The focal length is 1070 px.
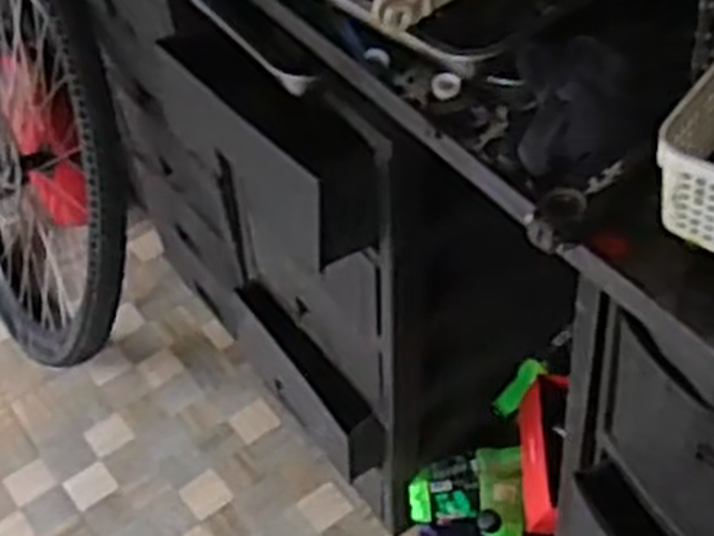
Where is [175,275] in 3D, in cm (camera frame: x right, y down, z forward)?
(-32.1, 1.5, 194.2)

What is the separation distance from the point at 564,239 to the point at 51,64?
112.7cm

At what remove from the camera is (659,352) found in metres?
0.759

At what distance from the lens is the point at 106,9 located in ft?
4.805

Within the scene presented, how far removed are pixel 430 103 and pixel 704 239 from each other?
0.950ft

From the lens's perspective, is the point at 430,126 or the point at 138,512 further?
the point at 138,512

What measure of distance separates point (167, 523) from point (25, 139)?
2.170 feet

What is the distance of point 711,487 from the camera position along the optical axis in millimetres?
808

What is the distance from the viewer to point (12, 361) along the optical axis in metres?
1.850

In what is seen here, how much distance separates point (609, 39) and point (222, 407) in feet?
3.659

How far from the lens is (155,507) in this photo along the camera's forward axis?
64.72 inches

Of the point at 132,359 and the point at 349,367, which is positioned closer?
the point at 349,367

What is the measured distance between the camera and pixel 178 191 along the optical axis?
1.663 meters

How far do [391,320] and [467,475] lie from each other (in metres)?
0.348

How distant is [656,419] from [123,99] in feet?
3.381

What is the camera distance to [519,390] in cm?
150.6

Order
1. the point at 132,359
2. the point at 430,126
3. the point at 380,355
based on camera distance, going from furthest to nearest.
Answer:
the point at 132,359
the point at 380,355
the point at 430,126

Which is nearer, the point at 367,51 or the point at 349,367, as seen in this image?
the point at 367,51

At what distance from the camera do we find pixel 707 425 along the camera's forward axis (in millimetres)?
769

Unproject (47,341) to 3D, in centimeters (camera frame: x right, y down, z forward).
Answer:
(-51.1, 12.3, 181.2)

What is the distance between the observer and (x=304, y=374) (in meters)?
1.477

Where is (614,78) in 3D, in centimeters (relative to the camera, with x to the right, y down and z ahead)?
(18.5, -13.5, 75.6)

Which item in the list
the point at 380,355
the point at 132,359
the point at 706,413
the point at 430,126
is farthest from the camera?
the point at 132,359
